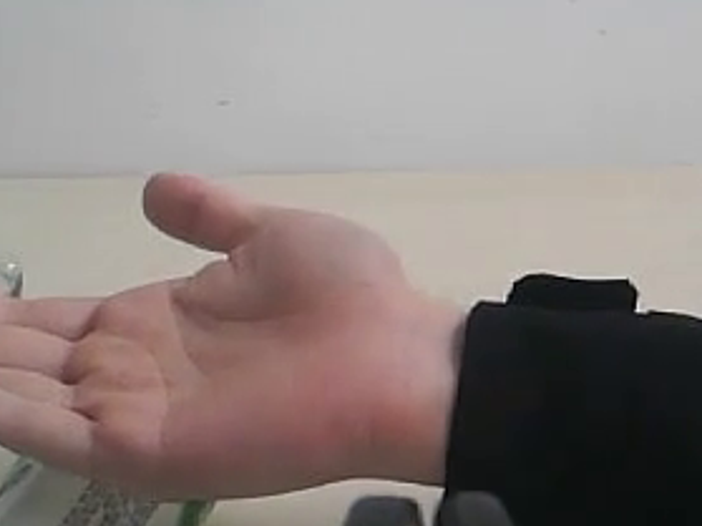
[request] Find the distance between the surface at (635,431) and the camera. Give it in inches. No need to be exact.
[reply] I'd say 11 in.
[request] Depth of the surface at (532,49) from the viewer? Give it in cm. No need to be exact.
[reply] It's about 66 cm away.
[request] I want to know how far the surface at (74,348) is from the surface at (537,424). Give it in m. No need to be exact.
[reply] My estimate is 0.13 m.
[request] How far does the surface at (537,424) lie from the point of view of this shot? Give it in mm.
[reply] About 286 mm.
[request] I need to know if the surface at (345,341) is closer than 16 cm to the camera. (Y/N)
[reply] N
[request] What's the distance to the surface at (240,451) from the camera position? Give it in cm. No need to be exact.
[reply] I'd estimate 30 cm.
